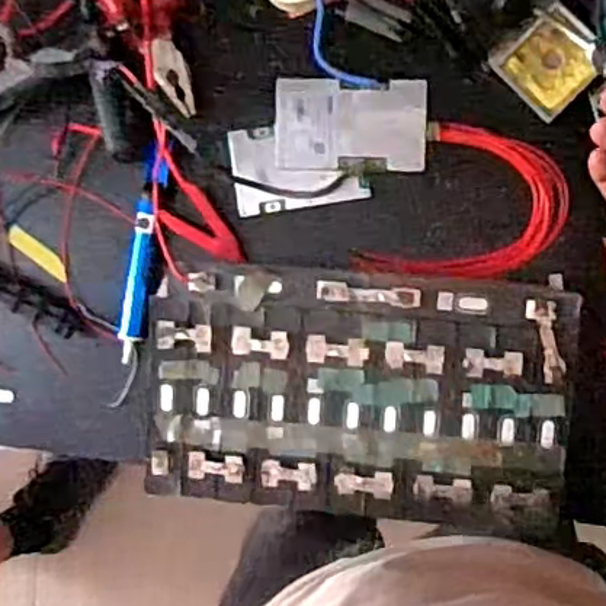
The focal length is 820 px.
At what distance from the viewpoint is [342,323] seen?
58.4 cm

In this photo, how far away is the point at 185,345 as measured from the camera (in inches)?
23.93

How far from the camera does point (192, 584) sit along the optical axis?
1599mm

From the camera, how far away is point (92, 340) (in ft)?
2.367

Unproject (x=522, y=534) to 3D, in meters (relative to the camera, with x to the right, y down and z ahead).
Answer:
(0.157, 0.165, 0.556)

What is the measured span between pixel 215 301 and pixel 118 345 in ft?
0.502

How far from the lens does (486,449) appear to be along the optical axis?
56.9 centimetres

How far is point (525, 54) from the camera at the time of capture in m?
0.640

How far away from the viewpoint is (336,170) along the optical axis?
0.672 metres

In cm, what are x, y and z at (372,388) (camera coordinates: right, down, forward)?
(5.2, 6.4, 58.6)

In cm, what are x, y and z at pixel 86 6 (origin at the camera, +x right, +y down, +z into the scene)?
(-17.4, -23.9, 71.0)

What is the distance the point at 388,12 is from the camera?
0.659 metres

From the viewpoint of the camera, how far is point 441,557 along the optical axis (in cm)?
46.5

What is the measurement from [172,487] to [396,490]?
17.0 centimetres
